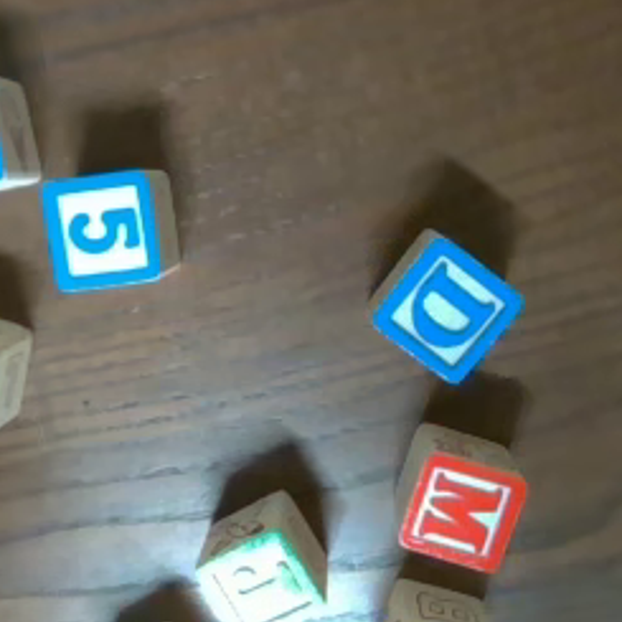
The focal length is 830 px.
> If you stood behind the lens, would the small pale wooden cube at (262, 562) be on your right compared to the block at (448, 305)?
no
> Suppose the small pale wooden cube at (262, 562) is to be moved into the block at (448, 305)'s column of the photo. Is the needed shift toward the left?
no
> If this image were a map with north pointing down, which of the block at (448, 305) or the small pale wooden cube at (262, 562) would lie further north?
the small pale wooden cube
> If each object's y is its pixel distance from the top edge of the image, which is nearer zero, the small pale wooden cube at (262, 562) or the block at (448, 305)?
the block
